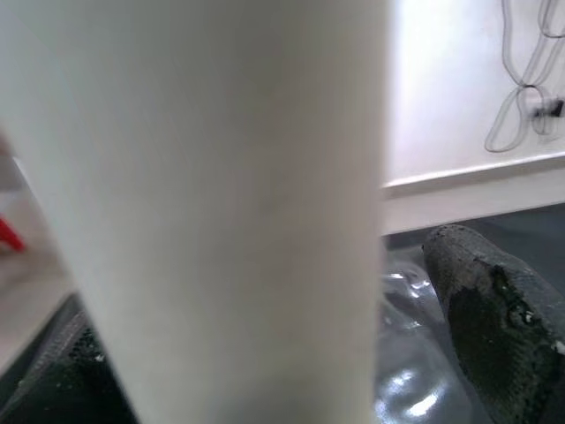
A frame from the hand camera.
depth of point (513, 324)
(Unit: inches)
Approximately 2.4 inches

how far away is point (257, 194) from the camera in this shot
(Unit: inches)
Approximately 1.6 inches

For the log: distance between point (125, 274) and point (124, 241) (inches)?
Approximately 0.2 inches

Which is nearer to the camera, would you say: point (61, 169) or point (494, 371)?
Point (61, 169)

